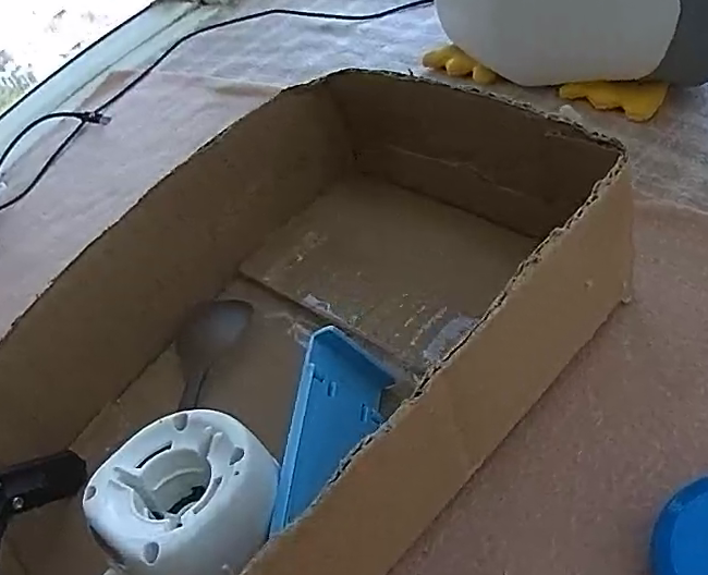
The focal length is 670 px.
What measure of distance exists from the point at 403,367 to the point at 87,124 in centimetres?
44.3

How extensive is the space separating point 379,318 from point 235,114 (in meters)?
0.25

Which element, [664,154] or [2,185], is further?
[2,185]

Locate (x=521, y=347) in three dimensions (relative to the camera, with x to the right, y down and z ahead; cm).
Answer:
(4.8, 1.7, 19.1)

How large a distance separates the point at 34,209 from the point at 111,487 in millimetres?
364

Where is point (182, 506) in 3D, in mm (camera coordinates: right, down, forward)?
(-56, 66, 200)

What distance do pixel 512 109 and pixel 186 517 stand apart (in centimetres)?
17.6

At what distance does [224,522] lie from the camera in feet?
0.56

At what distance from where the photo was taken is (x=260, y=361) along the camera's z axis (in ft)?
0.89

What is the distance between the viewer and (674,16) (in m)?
0.29

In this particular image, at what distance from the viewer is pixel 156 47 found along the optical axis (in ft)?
2.08

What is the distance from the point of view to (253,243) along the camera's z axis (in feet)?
1.05

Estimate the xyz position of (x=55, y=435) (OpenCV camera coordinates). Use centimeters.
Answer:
(-13.5, 5.7, 27.5)

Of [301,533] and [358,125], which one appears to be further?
[358,125]

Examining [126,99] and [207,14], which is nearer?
[126,99]

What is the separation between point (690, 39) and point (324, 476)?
27.3cm

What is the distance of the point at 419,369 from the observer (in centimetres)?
23.8

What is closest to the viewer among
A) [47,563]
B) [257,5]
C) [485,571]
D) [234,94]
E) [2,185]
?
[485,571]

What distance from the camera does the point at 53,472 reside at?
0.25m

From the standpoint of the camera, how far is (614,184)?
19.4 cm

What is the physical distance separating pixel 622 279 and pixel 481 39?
0.19m

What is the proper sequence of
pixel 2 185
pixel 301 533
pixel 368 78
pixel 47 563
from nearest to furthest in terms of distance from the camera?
pixel 301 533 → pixel 47 563 → pixel 368 78 → pixel 2 185

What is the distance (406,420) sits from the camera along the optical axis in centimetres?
16.1
